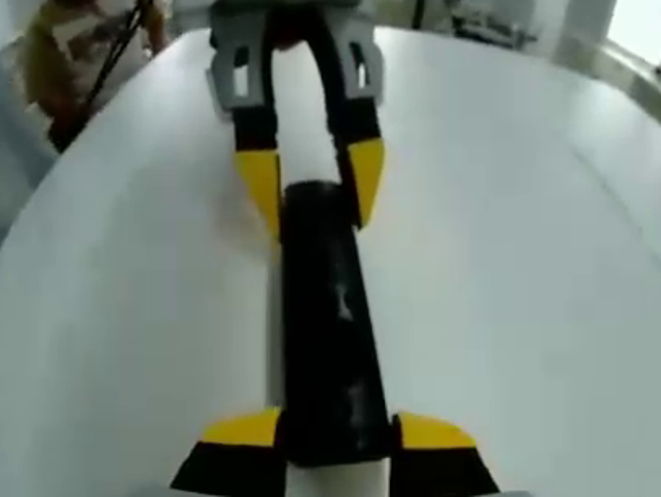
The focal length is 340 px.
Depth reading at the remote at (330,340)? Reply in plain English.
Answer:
12 centimeters.
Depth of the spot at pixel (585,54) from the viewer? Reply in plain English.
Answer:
222 centimeters.
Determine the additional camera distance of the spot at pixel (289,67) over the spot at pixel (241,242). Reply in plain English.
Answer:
21 centimeters farther.
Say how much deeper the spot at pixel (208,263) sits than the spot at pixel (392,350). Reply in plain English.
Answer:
Roughly 3 centimeters farther from the camera.
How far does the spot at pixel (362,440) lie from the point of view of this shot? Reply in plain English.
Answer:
Roughly 10 centimeters.
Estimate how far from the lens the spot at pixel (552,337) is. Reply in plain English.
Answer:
Close to 17 centimeters.
